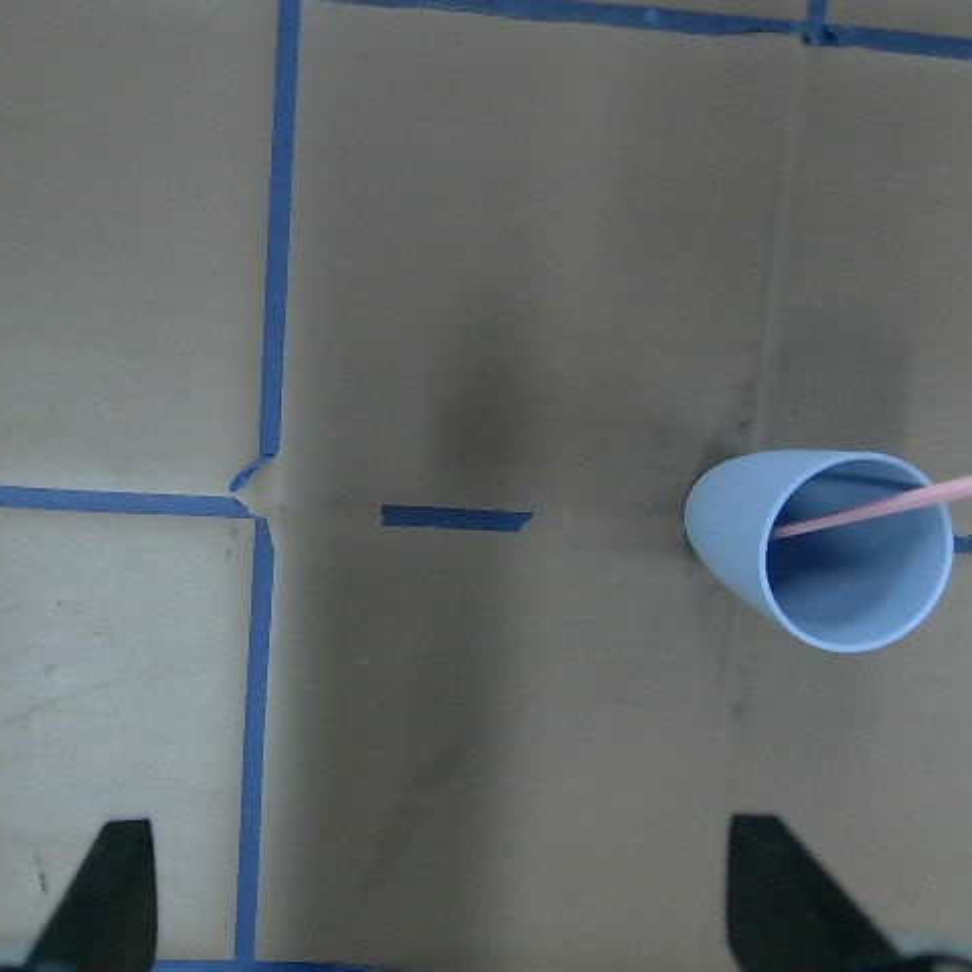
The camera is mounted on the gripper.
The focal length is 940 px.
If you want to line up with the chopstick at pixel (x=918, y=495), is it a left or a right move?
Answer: Right
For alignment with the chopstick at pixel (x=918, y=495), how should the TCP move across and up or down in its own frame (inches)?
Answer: Right 7.5 inches, then up 1.4 inches
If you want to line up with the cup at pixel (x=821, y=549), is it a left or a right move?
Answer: Right
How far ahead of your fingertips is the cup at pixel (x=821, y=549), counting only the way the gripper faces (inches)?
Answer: 11.1 inches
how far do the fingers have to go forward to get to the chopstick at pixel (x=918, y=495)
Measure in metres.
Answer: 0.194 metres
